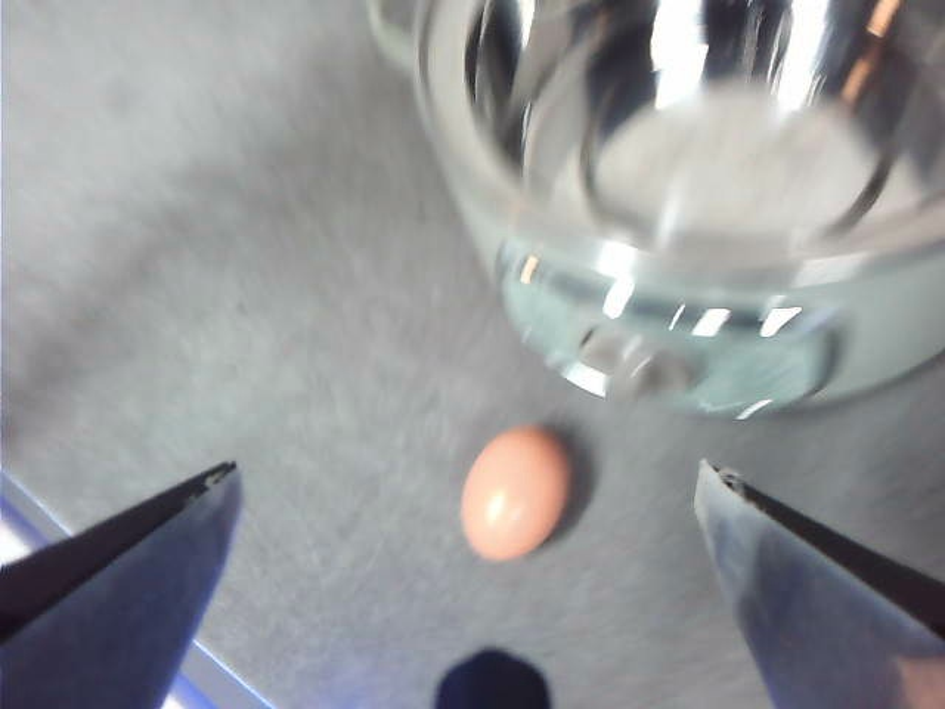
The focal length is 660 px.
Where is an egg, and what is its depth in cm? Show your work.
Position in the image: (517, 494)
Edge pixels: (516, 427), (516, 557)
Apparent span = 557 − 427 = 130 px
Real span ≈ 5.4 cm
Depth = focal length × real span ÷ apparent span = 660 × 5.4 ÷ 130 = 27.4 cm
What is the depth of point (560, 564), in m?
0.292
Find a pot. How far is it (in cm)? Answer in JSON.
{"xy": [709, 370], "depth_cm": 22.4}
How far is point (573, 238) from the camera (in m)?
0.203
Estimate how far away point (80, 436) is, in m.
0.388
